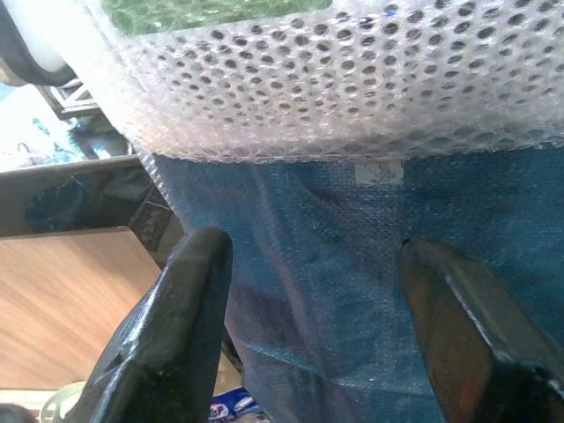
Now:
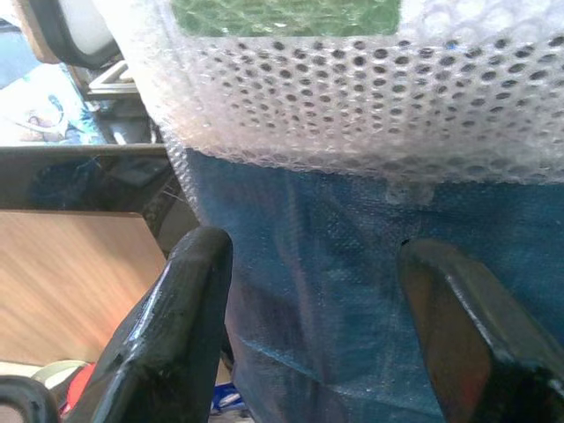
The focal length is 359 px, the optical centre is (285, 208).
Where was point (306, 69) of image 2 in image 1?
[249, 56]
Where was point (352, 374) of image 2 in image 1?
[354, 365]
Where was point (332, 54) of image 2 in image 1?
[271, 36]
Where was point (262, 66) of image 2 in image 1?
[204, 58]
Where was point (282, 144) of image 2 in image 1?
[240, 137]
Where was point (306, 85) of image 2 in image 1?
[253, 73]
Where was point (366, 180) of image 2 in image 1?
[332, 165]
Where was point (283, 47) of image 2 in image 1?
[221, 35]
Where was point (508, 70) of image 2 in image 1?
[452, 31]
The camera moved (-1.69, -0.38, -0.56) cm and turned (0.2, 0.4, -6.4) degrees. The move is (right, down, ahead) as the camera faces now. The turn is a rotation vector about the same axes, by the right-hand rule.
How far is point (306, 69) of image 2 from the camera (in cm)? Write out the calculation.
Match in image 1: (249, 56)
Lens distortion: small
Corrected for the turn = (249, 56) rotated by (-0.2, -0.4, 6.4) degrees = (264, 54)
Disparity in x = 264 − 306 = -42 px
Pixels from centre = 264 − 285 = -21 px
Depth = (focal length × move right − pixels from centre × move ahead) ÷ disparity = (359 × (-1.69) − (-21) × (-0.56)) ÷ (-42) = (-606.71 − 11.76) ÷ (-42) = -618.47 ÷ (-42) = 14.7 cm
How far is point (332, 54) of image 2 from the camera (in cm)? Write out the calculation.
Match in image 1: (271, 36)
Lens distortion: small
Corrected for the turn = (271, 36) rotated by (-0.2, -0.4, 6.4) degrees = (288, 37)
Disparity in x = 288 − 332 = -44 px
Pixels from centre = 288 − 285 = 3 px
Depth = (focal length × move right − pixels from centre × move ahead) ÷ disparity = (359 × (-1.69) − 3 × (-0.56)) ÷ (-44) = (-606.71 − (-1.68)) ÷ (-44) = -605.03 ÷ (-44) = 13.8 cm
